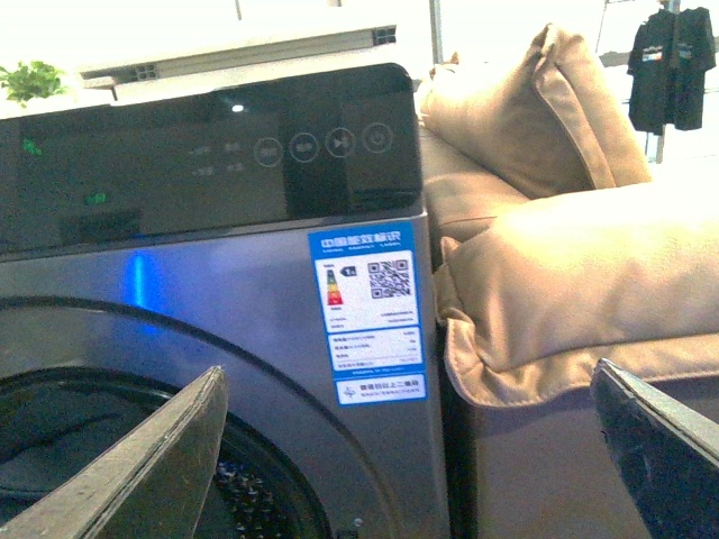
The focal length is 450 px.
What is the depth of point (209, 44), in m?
0.72
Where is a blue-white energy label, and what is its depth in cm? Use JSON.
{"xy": [371, 316], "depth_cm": 31.0}
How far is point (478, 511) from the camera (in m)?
0.41
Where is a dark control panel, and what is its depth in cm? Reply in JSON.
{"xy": [203, 147], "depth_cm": 27.4}
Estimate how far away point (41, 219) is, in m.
0.29
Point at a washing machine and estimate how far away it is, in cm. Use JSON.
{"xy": [226, 304], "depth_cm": 31.0}
